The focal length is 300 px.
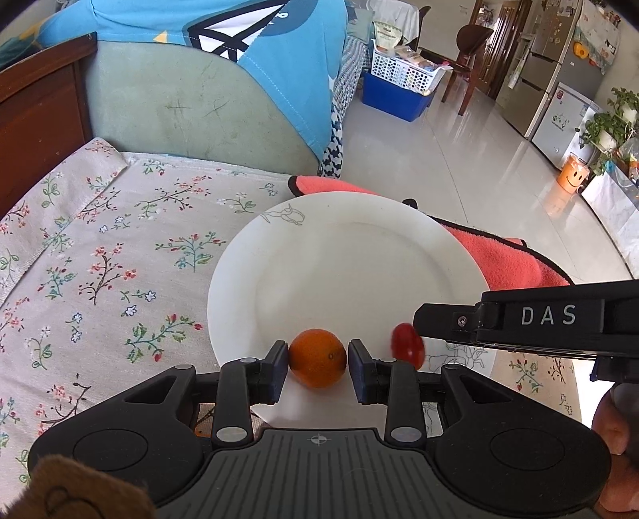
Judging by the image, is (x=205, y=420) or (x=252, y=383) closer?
(x=252, y=383)

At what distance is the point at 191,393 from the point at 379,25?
1768mm

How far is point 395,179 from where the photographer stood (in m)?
1.017

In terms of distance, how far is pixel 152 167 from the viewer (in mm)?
288

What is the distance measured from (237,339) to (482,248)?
0.208 metres

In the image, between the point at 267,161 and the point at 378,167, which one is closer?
the point at 267,161

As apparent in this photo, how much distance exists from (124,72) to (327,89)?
0.243 meters

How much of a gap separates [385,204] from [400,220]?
0.020 metres

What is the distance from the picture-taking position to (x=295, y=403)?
0.157m

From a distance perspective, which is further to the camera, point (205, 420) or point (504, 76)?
point (504, 76)

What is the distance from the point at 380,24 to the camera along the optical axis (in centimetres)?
113.7

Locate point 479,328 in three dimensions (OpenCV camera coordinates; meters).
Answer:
(0.061, 0.020, 0.103)

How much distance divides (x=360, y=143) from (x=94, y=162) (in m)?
1.099

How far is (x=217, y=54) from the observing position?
0.222 m

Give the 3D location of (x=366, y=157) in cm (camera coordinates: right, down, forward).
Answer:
(18.2, -45.8, 108.6)

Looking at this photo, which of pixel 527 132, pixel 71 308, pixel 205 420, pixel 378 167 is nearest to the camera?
pixel 205 420

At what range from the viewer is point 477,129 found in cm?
182.4

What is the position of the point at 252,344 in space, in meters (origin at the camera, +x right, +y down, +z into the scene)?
(-0.042, 0.042, 0.178)

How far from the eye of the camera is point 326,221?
24.9 centimetres

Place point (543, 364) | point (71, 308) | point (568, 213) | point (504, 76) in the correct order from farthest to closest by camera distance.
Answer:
point (504, 76) > point (568, 213) > point (543, 364) > point (71, 308)

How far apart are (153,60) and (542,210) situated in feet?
5.537

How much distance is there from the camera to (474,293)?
20.9 cm

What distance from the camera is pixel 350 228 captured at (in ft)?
0.813
